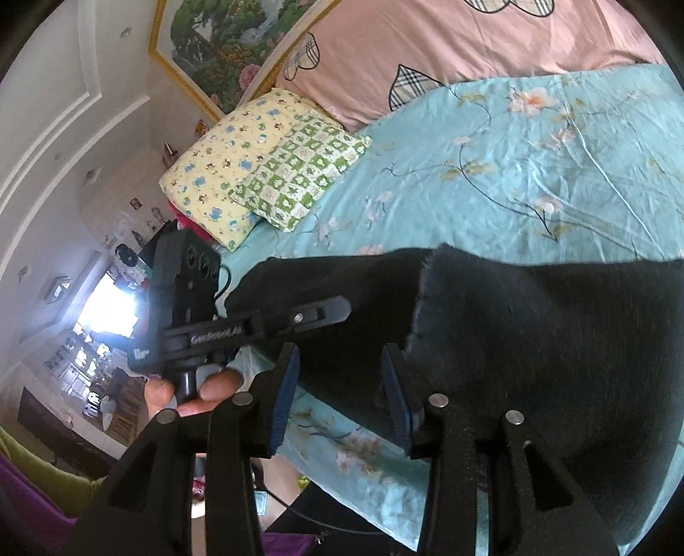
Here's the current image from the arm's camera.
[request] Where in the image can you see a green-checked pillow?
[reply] [299, 170]
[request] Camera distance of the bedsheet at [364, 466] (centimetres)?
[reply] 14.8
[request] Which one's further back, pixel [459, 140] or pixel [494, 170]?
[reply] pixel [459, 140]
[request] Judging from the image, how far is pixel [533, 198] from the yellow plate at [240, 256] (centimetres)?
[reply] Not in the image
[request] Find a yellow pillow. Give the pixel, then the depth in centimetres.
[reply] [222, 170], 64.9 cm
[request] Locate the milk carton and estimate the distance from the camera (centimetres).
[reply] No milk carton in this image
